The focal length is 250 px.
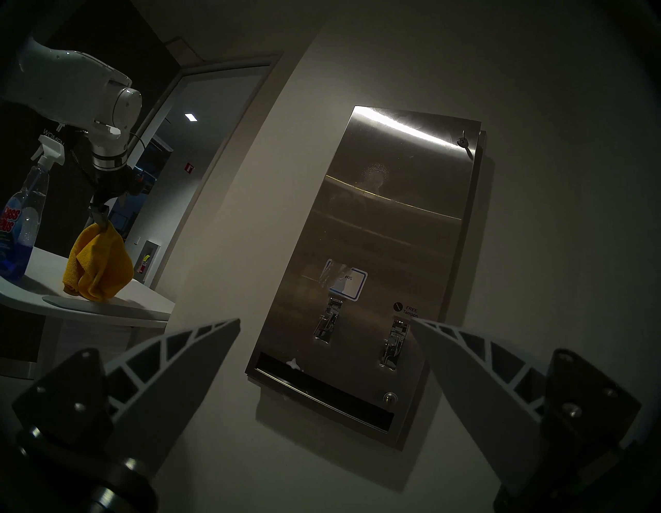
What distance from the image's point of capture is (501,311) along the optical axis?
1.421ft

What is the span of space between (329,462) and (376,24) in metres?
1.29

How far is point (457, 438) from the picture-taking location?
0.39m

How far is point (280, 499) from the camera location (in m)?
0.41

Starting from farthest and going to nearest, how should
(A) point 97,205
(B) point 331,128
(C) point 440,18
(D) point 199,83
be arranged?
1. (D) point 199,83
2. (C) point 440,18
3. (B) point 331,128
4. (A) point 97,205

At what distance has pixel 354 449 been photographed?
1.382 ft

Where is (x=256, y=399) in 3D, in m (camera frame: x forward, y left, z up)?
(0.496, 0.144, -0.301)

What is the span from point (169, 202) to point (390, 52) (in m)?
3.64

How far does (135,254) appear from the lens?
10.841 ft

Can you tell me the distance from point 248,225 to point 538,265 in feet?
2.15

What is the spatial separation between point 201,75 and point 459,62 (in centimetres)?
177.6

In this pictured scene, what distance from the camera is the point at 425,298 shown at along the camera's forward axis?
42.9 cm

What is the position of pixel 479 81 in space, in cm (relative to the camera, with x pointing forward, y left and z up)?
(59.8, -42.1, 47.6)

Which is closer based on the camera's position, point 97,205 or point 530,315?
point 530,315

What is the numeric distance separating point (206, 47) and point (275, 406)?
81.09 inches

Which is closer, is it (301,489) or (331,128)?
(301,489)

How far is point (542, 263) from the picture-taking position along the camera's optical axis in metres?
0.43

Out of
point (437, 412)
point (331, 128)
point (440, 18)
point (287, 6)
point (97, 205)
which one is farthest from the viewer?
point (287, 6)

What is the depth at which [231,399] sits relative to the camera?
0.51 meters

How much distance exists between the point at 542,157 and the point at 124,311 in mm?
1024

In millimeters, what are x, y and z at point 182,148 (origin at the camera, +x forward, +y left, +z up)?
(3657, 2241, 1644)

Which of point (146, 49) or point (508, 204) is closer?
point (508, 204)

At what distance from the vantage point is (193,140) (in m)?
3.31
